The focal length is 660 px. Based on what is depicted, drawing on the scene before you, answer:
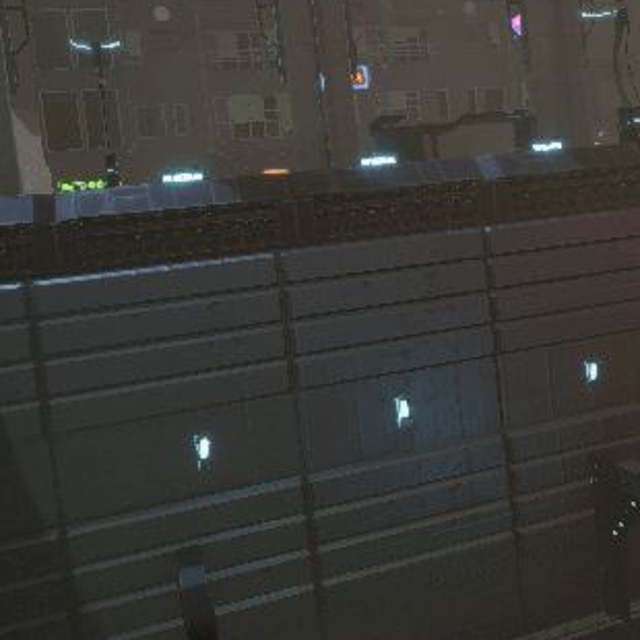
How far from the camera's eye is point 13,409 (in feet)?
51.5

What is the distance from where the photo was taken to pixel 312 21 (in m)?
21.5

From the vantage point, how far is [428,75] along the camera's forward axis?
2946cm

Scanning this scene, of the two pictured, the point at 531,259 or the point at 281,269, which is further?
the point at 531,259

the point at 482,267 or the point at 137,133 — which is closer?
the point at 482,267

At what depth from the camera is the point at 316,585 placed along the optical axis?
1852 centimetres

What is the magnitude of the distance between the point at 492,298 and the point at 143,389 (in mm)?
9843

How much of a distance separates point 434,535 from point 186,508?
689 cm

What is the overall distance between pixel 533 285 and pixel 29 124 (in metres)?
24.6

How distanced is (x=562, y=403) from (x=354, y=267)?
7.79 m

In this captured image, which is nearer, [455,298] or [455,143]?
[455,298]

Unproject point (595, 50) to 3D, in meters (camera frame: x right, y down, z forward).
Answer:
(14.75, -14.48, 34.05)

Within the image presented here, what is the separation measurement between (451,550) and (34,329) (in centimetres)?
1262

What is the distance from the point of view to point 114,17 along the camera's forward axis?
25745mm

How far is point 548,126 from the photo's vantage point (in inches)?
930

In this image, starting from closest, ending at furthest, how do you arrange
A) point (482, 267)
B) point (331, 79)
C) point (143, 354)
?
point (143, 354)
point (482, 267)
point (331, 79)

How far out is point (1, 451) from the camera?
625 inches

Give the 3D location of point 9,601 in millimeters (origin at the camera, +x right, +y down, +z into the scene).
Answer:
(-7208, 6469, 16048)

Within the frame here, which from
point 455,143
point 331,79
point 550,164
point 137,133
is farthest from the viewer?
point 455,143

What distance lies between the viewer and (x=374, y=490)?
59.9 ft

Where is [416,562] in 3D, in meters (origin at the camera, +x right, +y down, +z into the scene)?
(2.66, 6.61, 18.78)

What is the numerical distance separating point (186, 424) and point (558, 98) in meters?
17.6

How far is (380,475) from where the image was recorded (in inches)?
720
